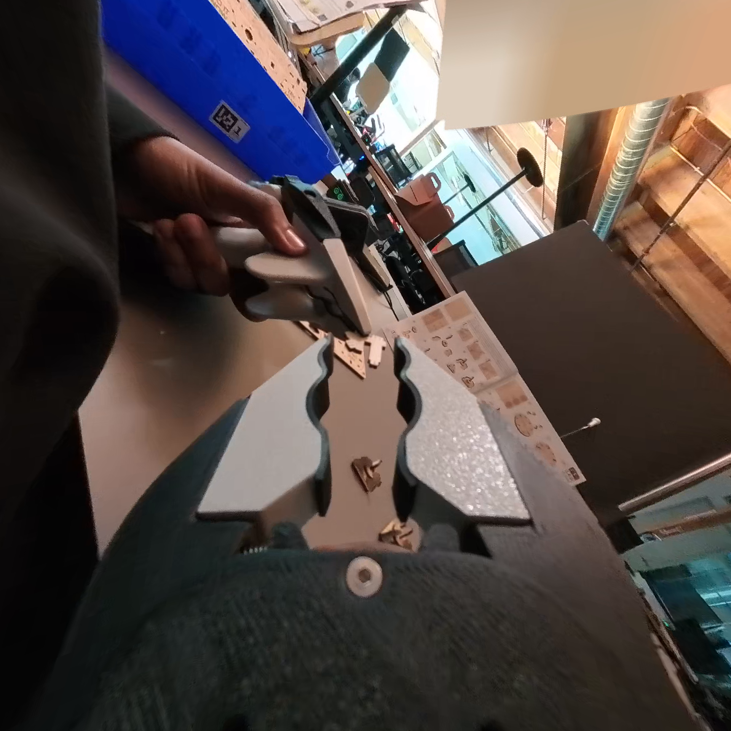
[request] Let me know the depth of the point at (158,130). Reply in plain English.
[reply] The point at (158,130) has a depth from the camera of 17.7 cm.
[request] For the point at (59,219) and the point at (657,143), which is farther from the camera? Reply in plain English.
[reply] Depth comparison of the point at (59,219) and the point at (657,143): the farther is the point at (657,143).
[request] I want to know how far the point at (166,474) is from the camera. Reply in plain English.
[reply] The point at (166,474) has a depth from the camera of 7.0 cm.
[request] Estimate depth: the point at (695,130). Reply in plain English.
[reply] Relative to the camera, the point at (695,130) sits at a depth of 308.2 cm.
